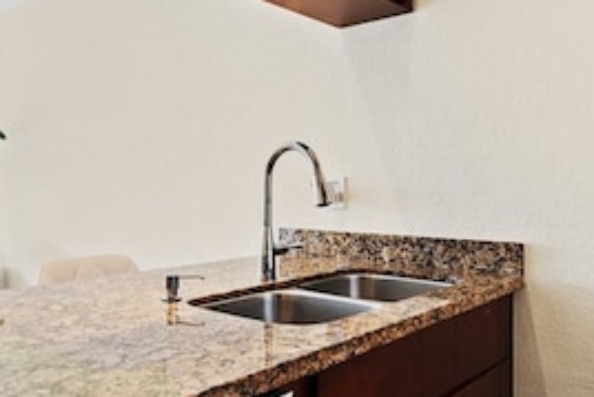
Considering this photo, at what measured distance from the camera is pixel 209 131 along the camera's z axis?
2774 mm

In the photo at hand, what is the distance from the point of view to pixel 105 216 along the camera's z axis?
3391mm

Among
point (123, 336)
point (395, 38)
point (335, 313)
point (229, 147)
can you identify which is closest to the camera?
point (123, 336)

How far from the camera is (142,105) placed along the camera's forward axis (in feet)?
10.3

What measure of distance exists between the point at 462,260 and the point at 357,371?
967mm

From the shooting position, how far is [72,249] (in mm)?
3684

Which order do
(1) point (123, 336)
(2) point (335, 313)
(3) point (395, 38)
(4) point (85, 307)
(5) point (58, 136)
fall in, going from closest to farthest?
(1) point (123, 336), (4) point (85, 307), (2) point (335, 313), (3) point (395, 38), (5) point (58, 136)

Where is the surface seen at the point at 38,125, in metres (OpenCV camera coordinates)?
(-1.70, -0.49, 3.96)

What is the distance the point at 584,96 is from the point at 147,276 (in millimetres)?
1456

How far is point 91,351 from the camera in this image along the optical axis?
104cm

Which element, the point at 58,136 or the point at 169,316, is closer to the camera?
the point at 169,316

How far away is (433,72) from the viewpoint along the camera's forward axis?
6.79 feet

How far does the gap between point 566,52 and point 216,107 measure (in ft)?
5.06

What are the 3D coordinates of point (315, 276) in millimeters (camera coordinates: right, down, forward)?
(65, 249, 1916)

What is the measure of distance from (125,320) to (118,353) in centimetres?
24

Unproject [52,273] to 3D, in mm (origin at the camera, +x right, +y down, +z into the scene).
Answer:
(-884, 271, 2187)

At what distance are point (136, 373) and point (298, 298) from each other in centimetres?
87

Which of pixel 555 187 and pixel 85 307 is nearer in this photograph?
pixel 85 307

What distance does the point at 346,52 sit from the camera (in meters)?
2.27

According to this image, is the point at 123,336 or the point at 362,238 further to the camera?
the point at 362,238

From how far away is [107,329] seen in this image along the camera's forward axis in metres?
1.18

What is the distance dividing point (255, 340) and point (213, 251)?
170cm

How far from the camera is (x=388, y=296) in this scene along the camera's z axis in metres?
2.00
